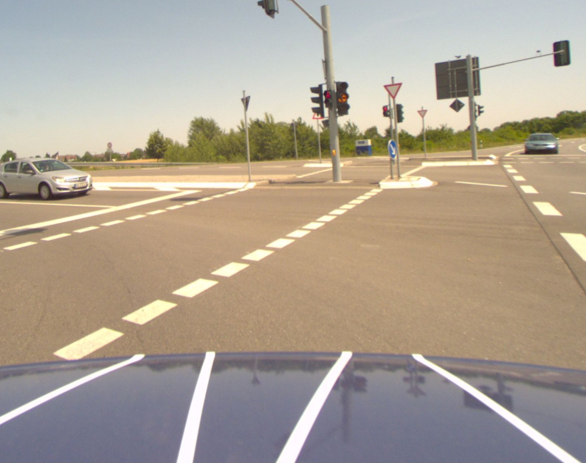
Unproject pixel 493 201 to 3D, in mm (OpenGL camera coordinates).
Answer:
(4656, 823, -10939)

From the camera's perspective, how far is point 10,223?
9213 millimetres

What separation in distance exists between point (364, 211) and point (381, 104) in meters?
5.30

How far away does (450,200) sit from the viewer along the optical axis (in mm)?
11397

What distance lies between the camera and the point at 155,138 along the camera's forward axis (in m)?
43.5

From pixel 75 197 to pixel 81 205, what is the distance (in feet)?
7.48

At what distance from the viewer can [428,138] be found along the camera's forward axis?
226 feet

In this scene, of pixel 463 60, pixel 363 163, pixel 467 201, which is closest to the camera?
pixel 467 201

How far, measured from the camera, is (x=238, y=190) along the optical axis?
13859 millimetres

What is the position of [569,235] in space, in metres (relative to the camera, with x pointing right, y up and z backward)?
(4.29, 0.04, -7.64)

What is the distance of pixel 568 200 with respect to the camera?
36.3 feet

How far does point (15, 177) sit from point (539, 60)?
2611cm

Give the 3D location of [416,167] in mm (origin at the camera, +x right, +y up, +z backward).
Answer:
(6449, 3588, -23466)

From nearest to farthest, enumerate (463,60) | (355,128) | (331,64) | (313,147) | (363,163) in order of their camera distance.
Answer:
(331,64)
(463,60)
(363,163)
(313,147)
(355,128)

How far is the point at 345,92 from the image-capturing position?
44.2 feet

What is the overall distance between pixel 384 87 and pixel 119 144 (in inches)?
1378

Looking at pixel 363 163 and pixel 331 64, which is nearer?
pixel 331 64

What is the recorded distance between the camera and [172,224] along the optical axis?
28.0ft

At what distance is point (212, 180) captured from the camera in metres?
17.9

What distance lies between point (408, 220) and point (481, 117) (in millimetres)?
19114

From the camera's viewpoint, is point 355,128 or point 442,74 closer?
point 442,74

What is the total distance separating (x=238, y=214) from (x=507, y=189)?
26.7 feet

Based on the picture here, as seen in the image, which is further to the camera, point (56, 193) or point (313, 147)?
point (313, 147)
